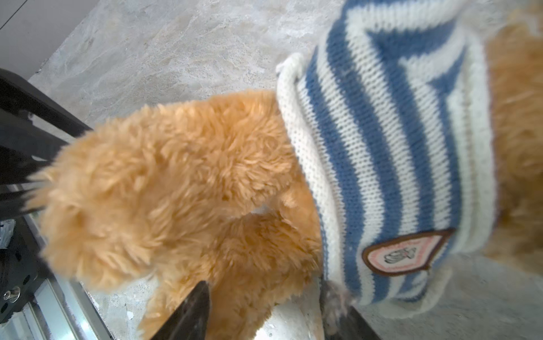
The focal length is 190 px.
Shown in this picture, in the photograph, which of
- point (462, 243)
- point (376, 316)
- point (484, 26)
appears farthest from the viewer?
point (484, 26)

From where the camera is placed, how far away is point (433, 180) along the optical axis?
0.072 m

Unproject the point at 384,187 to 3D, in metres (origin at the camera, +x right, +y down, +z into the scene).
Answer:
(0.050, 0.002, 0.077)

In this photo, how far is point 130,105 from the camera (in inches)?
10.80

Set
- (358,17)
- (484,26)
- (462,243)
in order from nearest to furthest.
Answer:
(358,17)
(462,243)
(484,26)

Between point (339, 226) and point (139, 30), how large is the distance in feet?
1.379

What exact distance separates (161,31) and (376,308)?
0.427 metres

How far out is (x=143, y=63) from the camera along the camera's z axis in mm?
292

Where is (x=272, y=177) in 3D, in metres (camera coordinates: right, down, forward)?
(0.005, -0.002, 0.093)

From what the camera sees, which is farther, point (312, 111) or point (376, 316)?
point (376, 316)

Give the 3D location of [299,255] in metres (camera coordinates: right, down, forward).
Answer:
(0.022, 0.039, 0.111)

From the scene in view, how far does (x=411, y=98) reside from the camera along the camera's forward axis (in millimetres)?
64

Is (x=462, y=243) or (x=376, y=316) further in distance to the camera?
(x=376, y=316)

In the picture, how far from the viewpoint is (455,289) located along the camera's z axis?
0.139 meters

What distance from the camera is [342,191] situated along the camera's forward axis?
81mm

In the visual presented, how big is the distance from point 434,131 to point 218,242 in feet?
0.337

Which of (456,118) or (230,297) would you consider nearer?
(456,118)

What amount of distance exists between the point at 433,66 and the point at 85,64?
18.66 inches

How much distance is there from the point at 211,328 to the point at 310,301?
9.5 cm

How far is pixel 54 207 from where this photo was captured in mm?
69

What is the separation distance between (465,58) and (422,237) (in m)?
0.062

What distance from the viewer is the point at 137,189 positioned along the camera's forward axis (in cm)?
7.3

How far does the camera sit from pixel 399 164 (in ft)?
0.232
